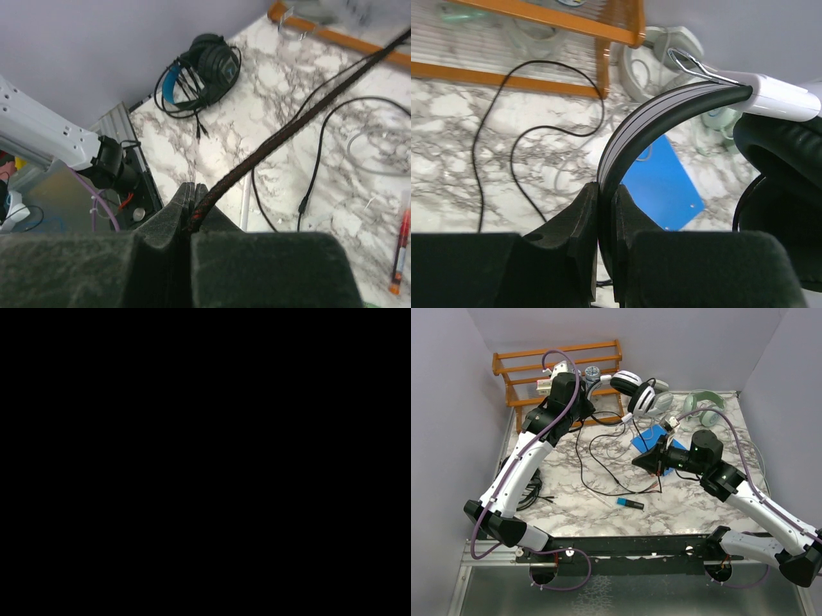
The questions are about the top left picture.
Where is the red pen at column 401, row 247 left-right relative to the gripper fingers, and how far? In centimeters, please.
26.3 to the right

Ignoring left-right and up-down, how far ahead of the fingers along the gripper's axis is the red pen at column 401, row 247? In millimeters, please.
38

